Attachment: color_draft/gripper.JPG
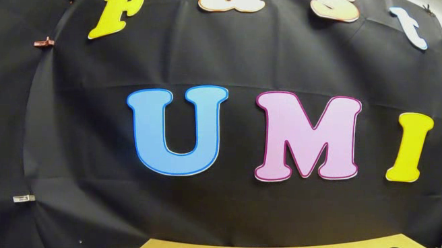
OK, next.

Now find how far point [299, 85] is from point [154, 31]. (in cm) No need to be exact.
About 56 cm apart.

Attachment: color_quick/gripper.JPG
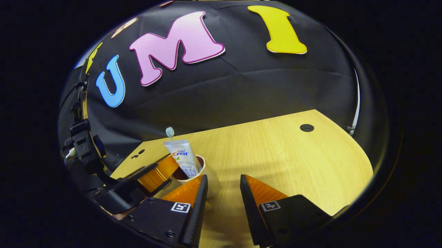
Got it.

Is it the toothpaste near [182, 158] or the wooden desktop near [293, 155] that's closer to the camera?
It's the toothpaste.

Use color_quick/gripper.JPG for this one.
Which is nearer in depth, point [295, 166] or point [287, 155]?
Point [295, 166] is closest.

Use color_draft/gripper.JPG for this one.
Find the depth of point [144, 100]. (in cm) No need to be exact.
68 cm, roughly.

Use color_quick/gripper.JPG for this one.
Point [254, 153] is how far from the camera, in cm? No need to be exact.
The depth is 30 cm.

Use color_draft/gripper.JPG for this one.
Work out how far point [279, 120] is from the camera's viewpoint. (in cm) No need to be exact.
Looks like 65 cm.

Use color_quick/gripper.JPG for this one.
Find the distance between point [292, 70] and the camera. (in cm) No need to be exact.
Estimated at 30 cm.

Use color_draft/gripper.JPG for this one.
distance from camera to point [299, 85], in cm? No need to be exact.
Point [299, 85] sits about 65 cm away.

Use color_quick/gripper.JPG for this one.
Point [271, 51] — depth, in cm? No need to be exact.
Close to 27 cm.

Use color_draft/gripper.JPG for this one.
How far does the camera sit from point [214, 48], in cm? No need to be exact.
Somewhere near 68 cm.

